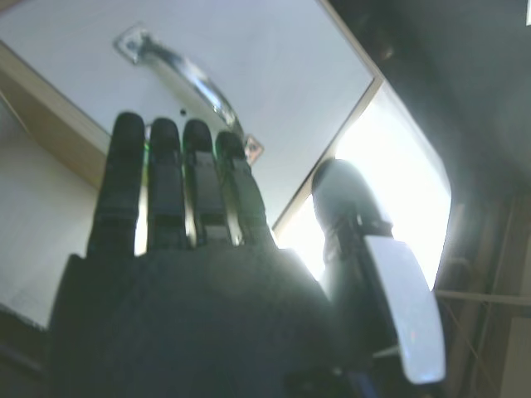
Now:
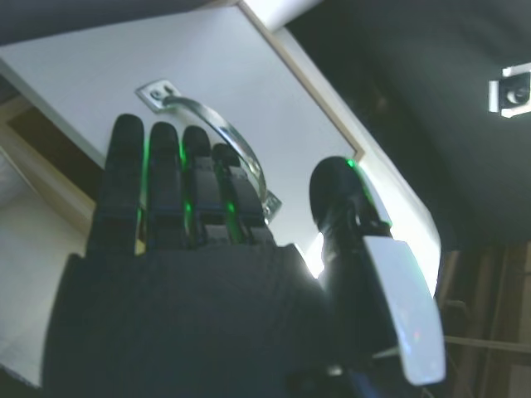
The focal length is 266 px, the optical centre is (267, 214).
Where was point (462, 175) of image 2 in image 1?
[477, 121]
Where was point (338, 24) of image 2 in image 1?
out of view
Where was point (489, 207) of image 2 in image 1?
[503, 155]
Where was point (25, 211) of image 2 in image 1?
[20, 154]
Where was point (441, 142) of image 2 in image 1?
[457, 85]
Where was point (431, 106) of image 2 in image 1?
[447, 44]
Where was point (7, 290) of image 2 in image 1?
[11, 236]
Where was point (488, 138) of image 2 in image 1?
[507, 79]
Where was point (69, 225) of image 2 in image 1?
[69, 169]
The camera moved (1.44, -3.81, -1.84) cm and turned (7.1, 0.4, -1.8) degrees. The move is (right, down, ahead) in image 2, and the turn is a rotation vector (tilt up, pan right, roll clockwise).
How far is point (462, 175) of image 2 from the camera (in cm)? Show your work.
Match in image 1: (477, 121)
Lens distortion: too large to triangulate
Depth by eye ~ 79.4 cm
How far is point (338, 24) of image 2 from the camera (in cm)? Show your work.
Match in image 1: out of view, so can't triangulate
Depth by eye ~ 72.2 cm
